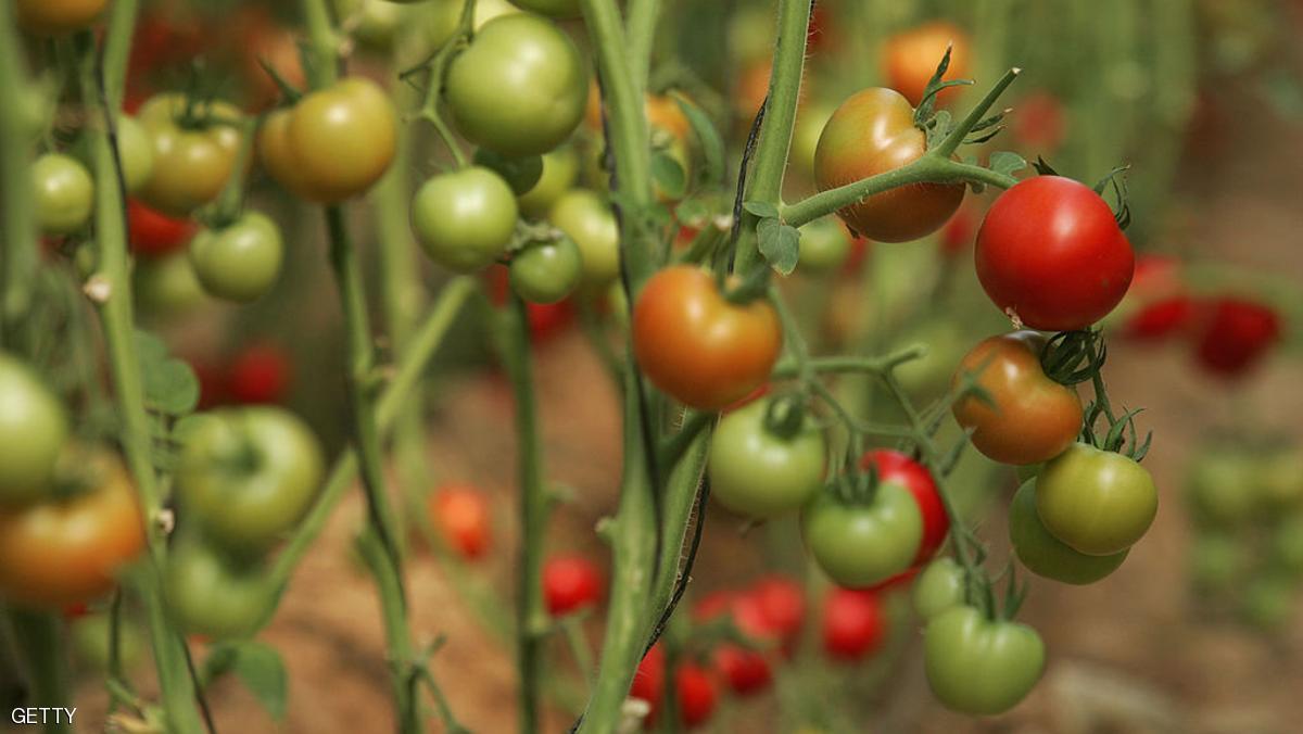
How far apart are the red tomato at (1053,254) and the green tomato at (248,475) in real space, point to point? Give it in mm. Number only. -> 327
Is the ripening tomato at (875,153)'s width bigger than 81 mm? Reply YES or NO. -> NO
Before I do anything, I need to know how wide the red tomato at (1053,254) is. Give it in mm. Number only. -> 64
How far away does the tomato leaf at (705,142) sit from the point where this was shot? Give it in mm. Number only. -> 887
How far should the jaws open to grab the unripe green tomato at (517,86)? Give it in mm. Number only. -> 61
